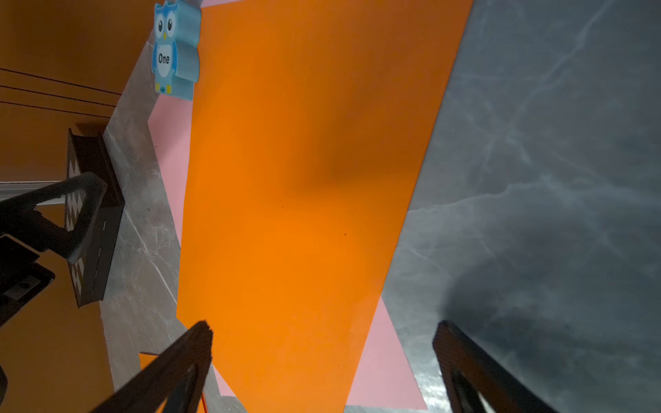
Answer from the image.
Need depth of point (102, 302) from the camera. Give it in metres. 0.524
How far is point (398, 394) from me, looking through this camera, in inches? 4.8
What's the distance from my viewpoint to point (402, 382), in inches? 4.7
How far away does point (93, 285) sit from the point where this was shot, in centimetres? 46.2
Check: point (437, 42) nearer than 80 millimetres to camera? No.
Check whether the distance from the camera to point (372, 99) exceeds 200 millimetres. No.
